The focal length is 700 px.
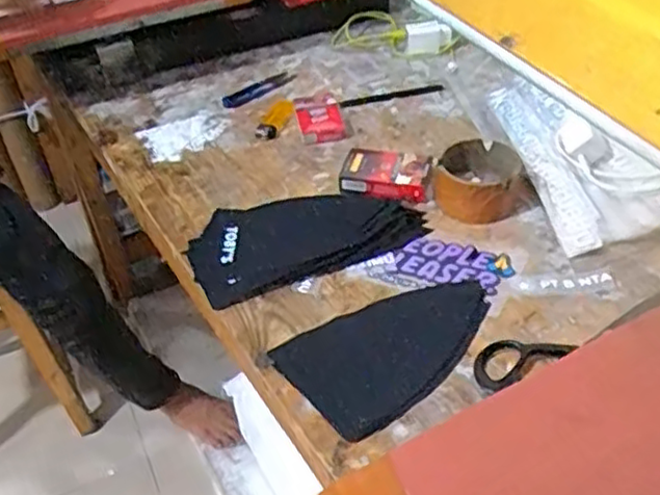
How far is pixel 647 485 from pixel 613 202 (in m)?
0.401

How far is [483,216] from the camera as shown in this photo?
71.8 cm

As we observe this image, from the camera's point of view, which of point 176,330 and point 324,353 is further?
point 176,330

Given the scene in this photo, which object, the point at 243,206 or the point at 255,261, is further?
the point at 243,206

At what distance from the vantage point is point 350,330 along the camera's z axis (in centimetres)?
62.8

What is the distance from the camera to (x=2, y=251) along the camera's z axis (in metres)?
1.107

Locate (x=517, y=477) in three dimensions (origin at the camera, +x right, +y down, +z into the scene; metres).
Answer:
(0.092, 0.114, 0.350)

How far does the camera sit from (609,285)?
25.17 inches

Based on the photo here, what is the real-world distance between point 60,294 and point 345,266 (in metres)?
0.710

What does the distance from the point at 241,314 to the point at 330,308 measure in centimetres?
8.2

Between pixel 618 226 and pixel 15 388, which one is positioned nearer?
pixel 618 226

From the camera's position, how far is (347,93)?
36.24 inches

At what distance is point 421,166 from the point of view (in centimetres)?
75.0

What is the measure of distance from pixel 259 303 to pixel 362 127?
30.5cm

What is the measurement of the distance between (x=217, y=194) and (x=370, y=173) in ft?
0.565

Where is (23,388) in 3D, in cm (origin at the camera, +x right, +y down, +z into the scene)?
(-66.5, 30.6, 151.5)

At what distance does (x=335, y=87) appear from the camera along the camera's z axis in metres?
0.917

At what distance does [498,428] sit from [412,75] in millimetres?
643

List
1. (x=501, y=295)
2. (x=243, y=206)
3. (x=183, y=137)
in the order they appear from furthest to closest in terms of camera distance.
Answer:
(x=183, y=137) → (x=243, y=206) → (x=501, y=295)

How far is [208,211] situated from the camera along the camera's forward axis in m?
0.761

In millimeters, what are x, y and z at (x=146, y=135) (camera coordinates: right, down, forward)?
(-230, -139, 874)

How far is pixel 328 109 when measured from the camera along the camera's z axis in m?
0.851

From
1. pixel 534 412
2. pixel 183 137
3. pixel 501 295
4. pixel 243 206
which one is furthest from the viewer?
pixel 183 137
